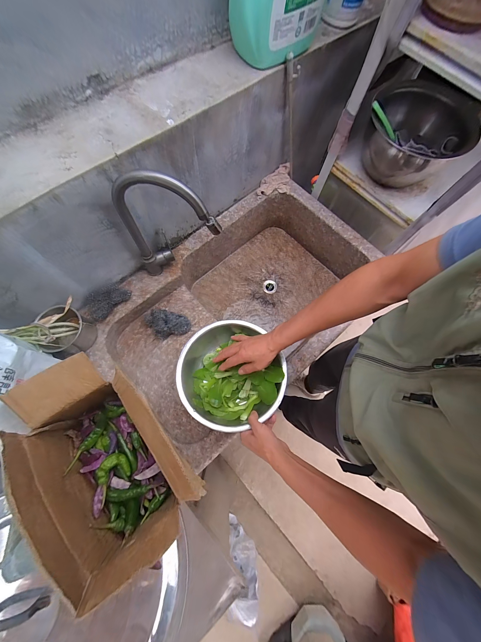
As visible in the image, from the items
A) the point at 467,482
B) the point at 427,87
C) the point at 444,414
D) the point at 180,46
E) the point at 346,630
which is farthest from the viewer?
the point at 346,630

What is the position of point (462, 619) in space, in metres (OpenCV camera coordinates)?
(0.178, 0.239, 0.186)

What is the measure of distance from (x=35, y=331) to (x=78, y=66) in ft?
1.742

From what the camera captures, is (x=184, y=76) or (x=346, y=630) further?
(x=346, y=630)

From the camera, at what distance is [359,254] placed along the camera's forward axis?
75.8 centimetres

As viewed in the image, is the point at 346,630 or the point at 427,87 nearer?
the point at 427,87

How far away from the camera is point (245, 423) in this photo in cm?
53.2

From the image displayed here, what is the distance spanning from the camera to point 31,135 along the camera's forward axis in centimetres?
42.0

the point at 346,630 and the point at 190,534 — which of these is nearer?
the point at 190,534

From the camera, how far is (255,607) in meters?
0.678

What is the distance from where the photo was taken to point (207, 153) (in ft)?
1.884

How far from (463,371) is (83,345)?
0.754 meters

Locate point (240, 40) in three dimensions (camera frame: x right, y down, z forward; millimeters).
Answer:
(0, -665, 553)

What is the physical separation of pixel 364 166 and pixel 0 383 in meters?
0.988

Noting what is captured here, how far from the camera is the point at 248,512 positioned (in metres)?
1.112

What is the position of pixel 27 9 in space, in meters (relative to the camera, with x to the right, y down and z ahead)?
(-0.306, -0.447, 0.335)

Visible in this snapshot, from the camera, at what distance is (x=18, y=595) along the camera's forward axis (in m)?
0.464

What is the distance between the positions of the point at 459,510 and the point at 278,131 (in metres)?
0.867

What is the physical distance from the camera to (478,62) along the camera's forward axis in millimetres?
411

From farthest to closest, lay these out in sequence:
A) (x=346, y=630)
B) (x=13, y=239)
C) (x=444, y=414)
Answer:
(x=346, y=630) → (x=13, y=239) → (x=444, y=414)

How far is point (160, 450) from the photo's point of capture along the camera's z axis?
393 mm

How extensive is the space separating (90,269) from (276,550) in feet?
4.578

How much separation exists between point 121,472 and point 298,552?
112.1 centimetres
